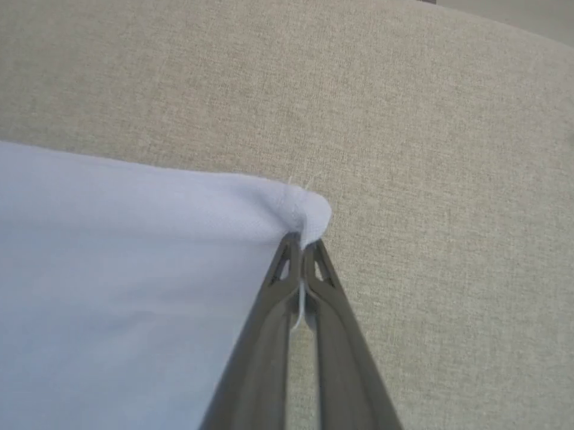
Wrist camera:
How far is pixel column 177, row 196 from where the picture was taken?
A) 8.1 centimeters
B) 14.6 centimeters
B
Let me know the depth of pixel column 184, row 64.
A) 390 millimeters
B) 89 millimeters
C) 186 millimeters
C
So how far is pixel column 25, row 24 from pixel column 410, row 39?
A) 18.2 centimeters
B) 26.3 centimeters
B
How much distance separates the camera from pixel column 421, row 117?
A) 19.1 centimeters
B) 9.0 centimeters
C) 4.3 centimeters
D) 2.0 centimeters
A
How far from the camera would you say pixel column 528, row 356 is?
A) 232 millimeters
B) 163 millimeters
B
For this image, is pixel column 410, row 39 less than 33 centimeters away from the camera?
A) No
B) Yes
B
